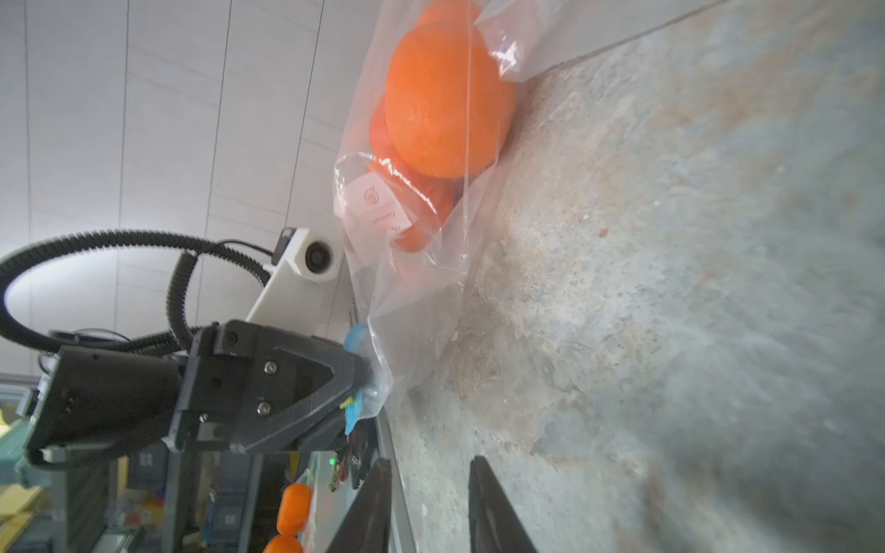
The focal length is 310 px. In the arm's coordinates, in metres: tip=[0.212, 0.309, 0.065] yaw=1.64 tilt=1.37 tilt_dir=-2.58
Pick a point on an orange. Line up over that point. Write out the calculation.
Orange: pixel (450, 104)
Spot straight below the gripper: (571, 472)
Offset right in the picture ≈ 0.017 m, ignoring height (the point only appears left of the landing spot because of the viewpoint)
Offset up in the picture ≈ 0.162 m
Picture right, in the arm's axes = (cos(yaw), sin(yaw)) = (cos(1.64), sin(1.64)) = (-0.069, 0.998)
Picture up, in the arm's axes = (-sin(yaw), cos(yaw)) = (-0.998, -0.069)
Move = offset right × picture right + offset up × picture up = 0.017 × (-0.069, 0.998) + 0.162 × (-0.998, -0.069) = (-0.163, 0.006) m
Goal = tip + move = (0.212, 0.309) + (-0.163, 0.006) = (0.049, 0.315) m
Length of the move = √((-0.163)² + 0.006²) = 0.163 m
Lined up before the move (within 0.02 m)? 0.163 ≥ 0.02, so no
